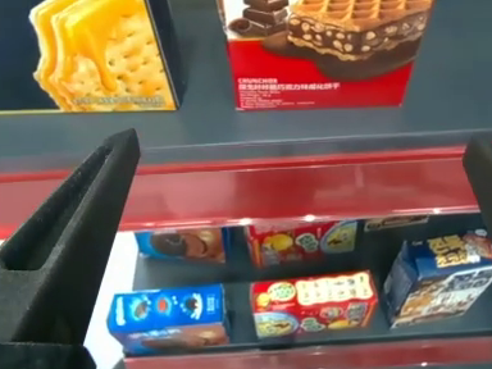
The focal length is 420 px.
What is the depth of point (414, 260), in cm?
45.4
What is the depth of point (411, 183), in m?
0.232
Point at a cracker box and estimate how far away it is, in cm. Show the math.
Location: (309, 305)
Edge pixels: (253, 311), (376, 298)
Apparent size = sqrt((376 - 253)^2 + (311 - 298)^2) = 124 px
Physical size: about 14.6 cm
Depth = focal length * physical size / apparent size = 420 * 14.6 / 124 = 49.5 cm
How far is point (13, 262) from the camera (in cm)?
7.9
